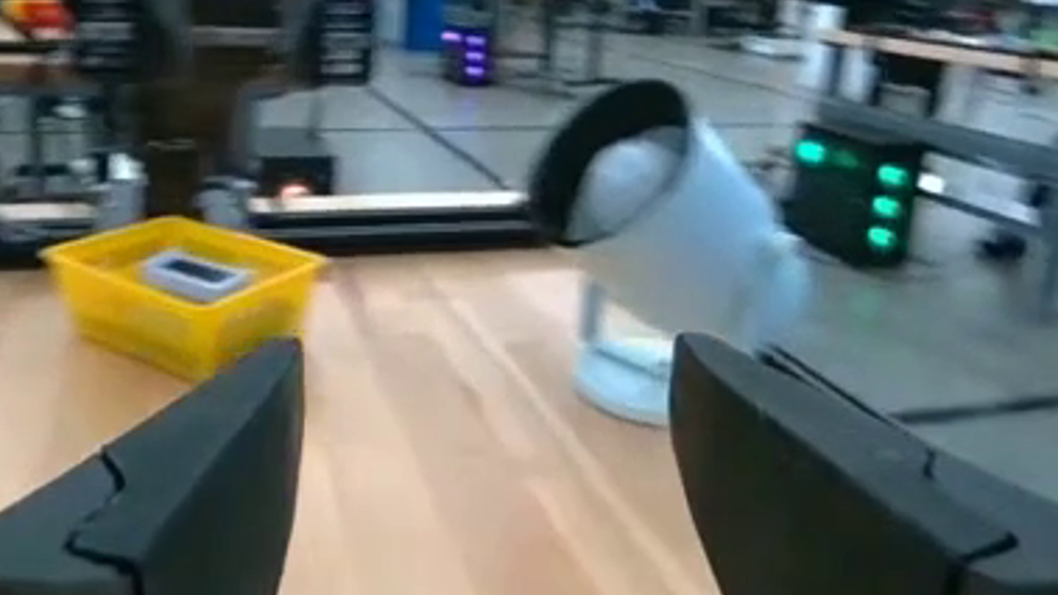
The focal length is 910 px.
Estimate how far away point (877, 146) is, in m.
3.29
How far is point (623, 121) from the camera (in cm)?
54.1
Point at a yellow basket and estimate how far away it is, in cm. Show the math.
Location: (140, 322)
Edge pixels: (47, 258), (296, 330)
Size in the image = √((296 − 47)² + (330 − 258)²) = 259 px
Physical size ≈ 16.7 cm
Depth = focal length × physical size / size in the image = 910 × 16.7 / 259 = 58.7 cm
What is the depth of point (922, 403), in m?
2.38
